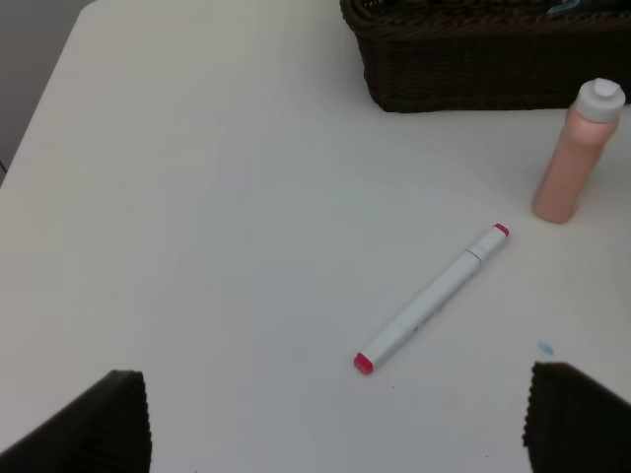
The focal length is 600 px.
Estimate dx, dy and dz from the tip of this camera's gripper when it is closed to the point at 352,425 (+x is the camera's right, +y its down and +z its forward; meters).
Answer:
(0.015, 0.076, 0.221)

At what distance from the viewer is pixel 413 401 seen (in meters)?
0.352

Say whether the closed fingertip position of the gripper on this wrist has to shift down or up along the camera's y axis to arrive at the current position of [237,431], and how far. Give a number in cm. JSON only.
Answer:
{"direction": "down", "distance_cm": 8.0}

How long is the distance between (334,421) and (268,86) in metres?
0.318

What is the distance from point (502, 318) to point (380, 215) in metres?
0.116

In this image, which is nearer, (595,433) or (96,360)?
(595,433)

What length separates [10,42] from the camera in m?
0.794

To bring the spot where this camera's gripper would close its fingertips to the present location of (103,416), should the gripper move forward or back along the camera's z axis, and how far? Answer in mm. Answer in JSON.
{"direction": "back", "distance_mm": 24}

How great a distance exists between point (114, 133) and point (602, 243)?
1.290 feet

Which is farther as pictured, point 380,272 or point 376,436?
point 380,272

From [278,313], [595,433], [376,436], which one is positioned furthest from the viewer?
[278,313]

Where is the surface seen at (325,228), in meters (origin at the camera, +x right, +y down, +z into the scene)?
(0.004, -0.009, 0.437)

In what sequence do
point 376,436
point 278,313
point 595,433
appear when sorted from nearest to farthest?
point 595,433 → point 376,436 → point 278,313

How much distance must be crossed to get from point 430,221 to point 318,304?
0.352ft

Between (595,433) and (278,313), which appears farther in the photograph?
(278,313)

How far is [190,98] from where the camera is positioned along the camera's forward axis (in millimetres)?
538

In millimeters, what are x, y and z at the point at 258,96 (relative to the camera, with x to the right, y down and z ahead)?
(-56, -129, 536)

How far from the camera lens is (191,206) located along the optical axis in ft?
1.497

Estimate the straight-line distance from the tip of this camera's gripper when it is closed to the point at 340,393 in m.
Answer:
0.241

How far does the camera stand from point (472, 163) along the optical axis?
0.472 meters

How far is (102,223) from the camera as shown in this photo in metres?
0.449

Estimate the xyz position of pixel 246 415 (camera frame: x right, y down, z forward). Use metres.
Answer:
(-0.043, 0.103, 0.352)

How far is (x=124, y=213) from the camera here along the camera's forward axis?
45.5cm

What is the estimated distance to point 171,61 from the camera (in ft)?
1.878

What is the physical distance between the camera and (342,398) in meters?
0.355

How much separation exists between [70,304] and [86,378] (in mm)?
60

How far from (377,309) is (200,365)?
118mm
